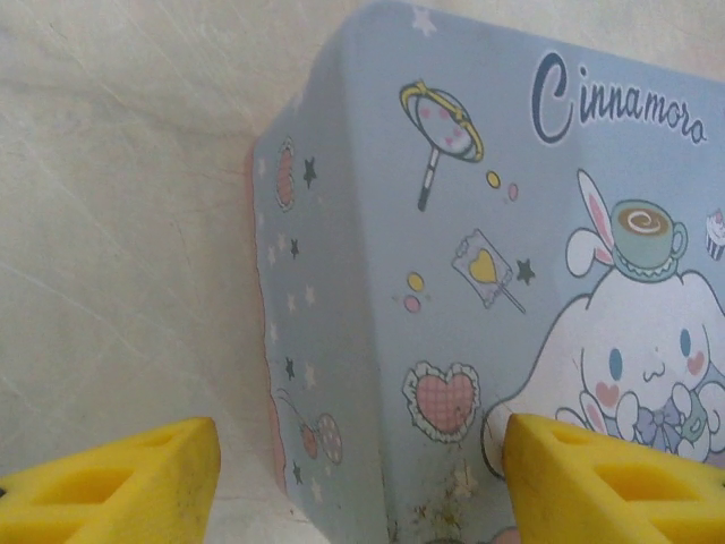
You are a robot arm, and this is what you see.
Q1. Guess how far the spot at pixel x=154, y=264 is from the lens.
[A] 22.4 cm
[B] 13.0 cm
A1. B

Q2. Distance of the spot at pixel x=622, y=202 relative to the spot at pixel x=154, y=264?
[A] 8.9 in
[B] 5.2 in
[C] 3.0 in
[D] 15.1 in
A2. B

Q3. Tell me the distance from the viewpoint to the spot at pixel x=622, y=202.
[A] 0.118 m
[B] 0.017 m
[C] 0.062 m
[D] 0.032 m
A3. A

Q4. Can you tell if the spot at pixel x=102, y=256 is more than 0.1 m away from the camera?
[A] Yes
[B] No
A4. A

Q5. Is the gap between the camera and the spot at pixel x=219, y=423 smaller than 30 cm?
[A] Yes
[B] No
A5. A

